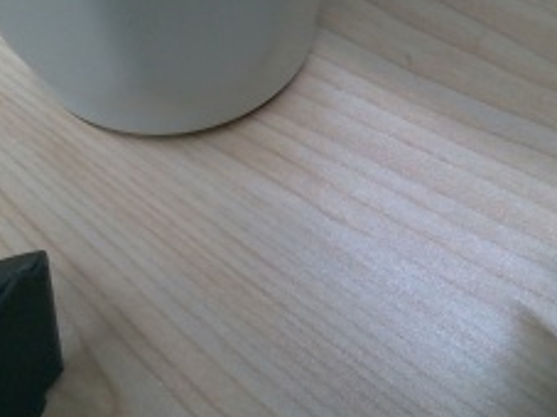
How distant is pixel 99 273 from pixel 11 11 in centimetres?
4.9

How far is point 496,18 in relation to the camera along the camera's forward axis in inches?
5.44

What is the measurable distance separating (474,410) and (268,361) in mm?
37

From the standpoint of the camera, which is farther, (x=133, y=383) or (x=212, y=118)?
(x=212, y=118)

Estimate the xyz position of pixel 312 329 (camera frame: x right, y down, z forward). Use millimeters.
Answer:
(6, 22, 98)

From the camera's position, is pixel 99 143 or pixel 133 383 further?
pixel 99 143

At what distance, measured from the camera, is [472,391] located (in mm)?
93

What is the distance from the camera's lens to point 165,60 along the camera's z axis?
0.315ft

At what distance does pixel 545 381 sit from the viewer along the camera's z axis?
94 millimetres

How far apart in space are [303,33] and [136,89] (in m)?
0.04

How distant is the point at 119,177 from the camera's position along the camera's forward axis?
11.3cm

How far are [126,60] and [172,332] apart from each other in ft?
0.16

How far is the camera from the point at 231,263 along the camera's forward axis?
104 mm

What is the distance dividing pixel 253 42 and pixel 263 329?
54mm

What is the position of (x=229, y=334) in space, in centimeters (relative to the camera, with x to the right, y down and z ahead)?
(-0.9, 2.3, 9.7)

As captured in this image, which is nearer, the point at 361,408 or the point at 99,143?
the point at 361,408

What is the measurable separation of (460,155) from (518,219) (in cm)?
1.8

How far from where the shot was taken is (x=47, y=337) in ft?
0.25

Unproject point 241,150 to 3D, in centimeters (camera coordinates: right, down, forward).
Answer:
(-0.8, -1.3, 11.7)

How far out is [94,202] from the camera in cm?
11.0

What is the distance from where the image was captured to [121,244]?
0.11m
